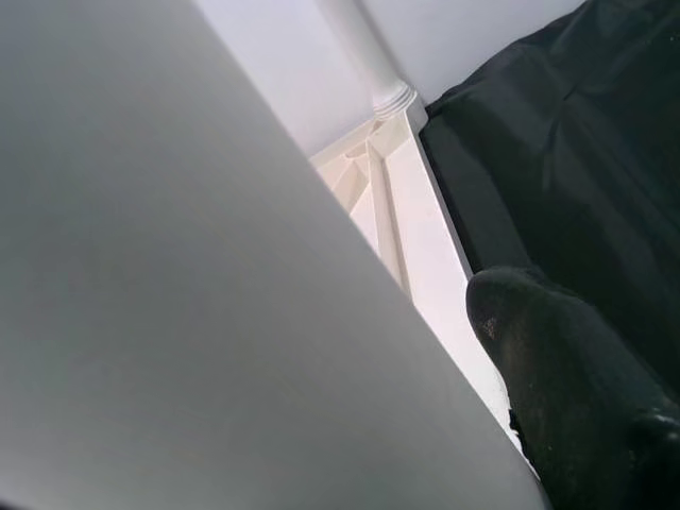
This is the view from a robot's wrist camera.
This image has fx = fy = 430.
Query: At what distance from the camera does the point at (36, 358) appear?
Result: 0.041 m from the camera.
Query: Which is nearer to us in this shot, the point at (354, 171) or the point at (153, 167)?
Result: That would be the point at (153, 167).
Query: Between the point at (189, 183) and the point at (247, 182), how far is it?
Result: 0.007 m or so.
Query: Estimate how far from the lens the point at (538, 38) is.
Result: 0.422 m.
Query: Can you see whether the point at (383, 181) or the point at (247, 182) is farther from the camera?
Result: Probably the point at (383, 181).
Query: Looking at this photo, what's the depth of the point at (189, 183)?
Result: 0.047 m or so.
